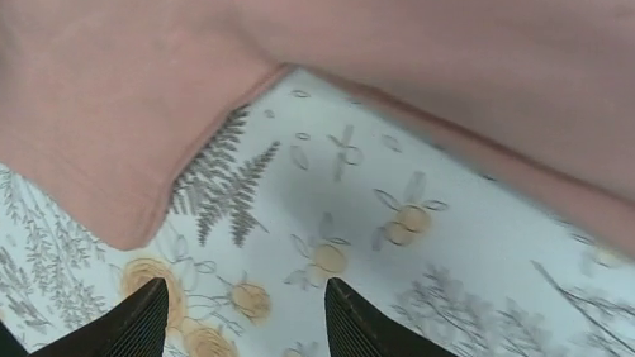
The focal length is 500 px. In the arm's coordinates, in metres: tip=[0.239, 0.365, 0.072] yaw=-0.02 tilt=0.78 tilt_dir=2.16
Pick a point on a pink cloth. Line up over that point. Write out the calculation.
Pink cloth: at (132, 25)
Where the gripper would land: (316, 242)
Error right in the image ~ -0.086 m
Error up in the image ~ 0.084 m
Image right, in the arm's axes = (cos(yaw), sin(yaw)) = (cos(-0.02), sin(-0.02)) = (1.000, -0.020)
Image up, in the arm's axes = (-sin(yaw), cos(yaw)) = (0.020, 1.000)
Move = error right * image right + error up * image up = -0.086 * (1.000, -0.020) + 0.084 * (0.020, 1.000) = (-0.084, 0.086) m
Target = tip + move = (0.239, 0.365) + (-0.084, 0.086) = (0.155, 0.451) m
Length of the move = sqrt((-0.084)**2 + 0.086**2) = 0.120 m
Already lined up (within 0.02 m)? 0.120 >= 0.02, so no
